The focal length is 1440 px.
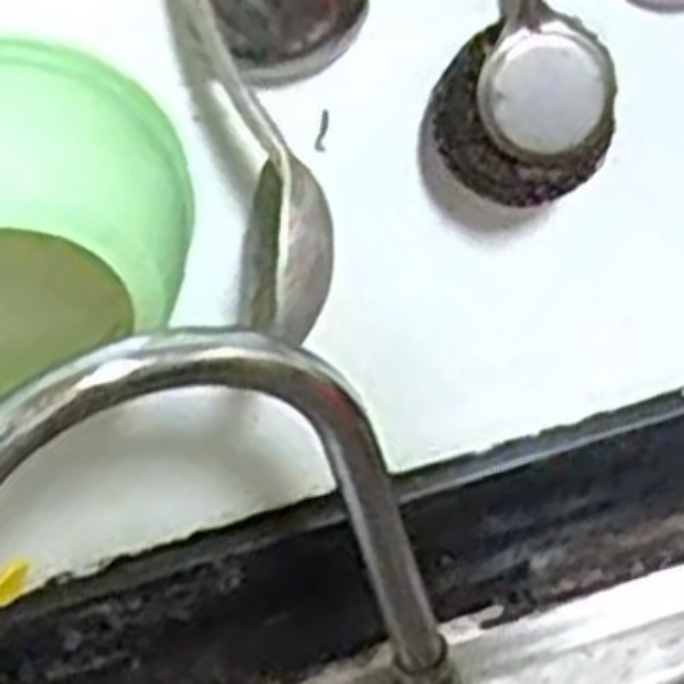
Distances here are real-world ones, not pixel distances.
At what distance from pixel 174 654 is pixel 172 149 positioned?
1.113 ft

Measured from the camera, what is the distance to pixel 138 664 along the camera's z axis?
2.796ft

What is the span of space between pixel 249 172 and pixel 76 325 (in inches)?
4.76

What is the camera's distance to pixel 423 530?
0.86 m

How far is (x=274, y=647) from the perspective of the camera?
0.85 m

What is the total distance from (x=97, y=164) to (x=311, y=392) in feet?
0.41

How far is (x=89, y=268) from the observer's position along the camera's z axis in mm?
585

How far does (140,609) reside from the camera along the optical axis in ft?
2.77

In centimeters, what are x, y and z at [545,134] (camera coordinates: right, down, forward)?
(9.3, -9.5, 65.5)

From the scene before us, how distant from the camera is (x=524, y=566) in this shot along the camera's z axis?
0.85 meters

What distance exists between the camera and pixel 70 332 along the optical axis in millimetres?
606

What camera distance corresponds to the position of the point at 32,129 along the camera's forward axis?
0.58 m

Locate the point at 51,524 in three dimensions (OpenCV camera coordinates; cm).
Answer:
(-15.5, 9.7, 82.3)

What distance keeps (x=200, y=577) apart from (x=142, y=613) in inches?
1.47

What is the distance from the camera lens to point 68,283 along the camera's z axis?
0.59 meters

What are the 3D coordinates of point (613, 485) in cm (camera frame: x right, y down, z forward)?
(16.3, 8.6, 86.6)

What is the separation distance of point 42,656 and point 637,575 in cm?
33.7
